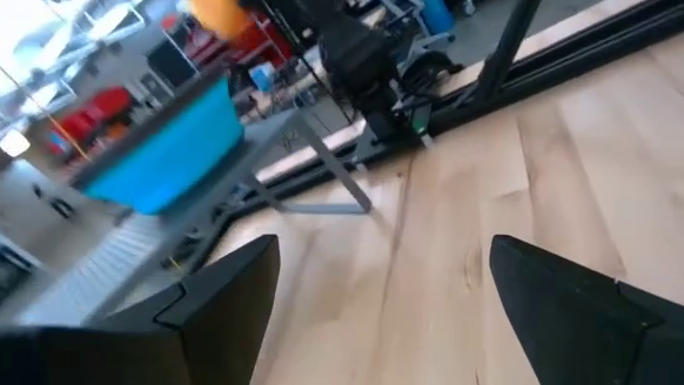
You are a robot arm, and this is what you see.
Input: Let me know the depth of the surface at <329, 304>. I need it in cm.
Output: About 38.6 centimeters.
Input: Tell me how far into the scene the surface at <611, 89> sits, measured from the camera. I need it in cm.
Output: About 37.1 centimeters.
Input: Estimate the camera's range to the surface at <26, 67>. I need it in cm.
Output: About 395.3 centimeters.
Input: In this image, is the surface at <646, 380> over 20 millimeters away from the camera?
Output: Yes.
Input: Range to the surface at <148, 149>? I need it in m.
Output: About 0.329 meters.
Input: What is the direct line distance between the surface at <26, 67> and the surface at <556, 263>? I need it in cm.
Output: About 524.2 centimeters.
